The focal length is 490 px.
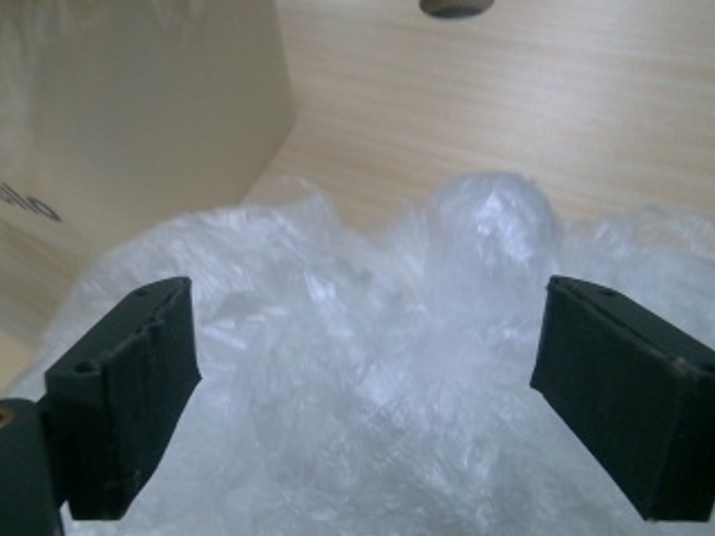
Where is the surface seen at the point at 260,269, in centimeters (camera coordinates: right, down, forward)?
(-4.4, 0.1, 21.5)

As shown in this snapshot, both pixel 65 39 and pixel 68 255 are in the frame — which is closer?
pixel 65 39

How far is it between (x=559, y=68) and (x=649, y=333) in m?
0.25

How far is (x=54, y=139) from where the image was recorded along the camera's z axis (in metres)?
0.15

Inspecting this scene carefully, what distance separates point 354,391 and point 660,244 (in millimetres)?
143

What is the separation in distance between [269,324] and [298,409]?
0.126ft

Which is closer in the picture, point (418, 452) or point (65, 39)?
point (65, 39)

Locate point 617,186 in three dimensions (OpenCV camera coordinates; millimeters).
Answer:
(120, -38, 233)

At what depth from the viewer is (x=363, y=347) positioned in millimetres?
195

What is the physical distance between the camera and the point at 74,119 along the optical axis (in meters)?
0.15

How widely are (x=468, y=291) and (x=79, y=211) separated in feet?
0.52

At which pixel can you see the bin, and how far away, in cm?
(126, 110), 16.8 cm

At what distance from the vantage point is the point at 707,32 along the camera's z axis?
28.7 cm

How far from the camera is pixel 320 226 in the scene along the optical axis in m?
0.23

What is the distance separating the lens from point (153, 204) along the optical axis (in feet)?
0.65

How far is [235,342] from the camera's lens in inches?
7.92

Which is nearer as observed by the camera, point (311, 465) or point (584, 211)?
point (311, 465)

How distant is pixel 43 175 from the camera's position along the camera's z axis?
0.17m
